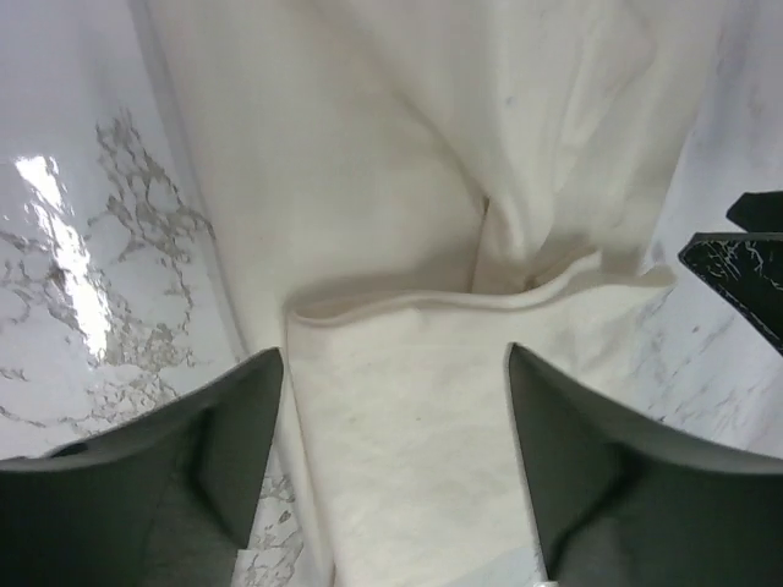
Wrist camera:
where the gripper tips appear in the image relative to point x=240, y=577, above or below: above
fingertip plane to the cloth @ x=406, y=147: 3.4 inches
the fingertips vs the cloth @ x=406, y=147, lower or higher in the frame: lower
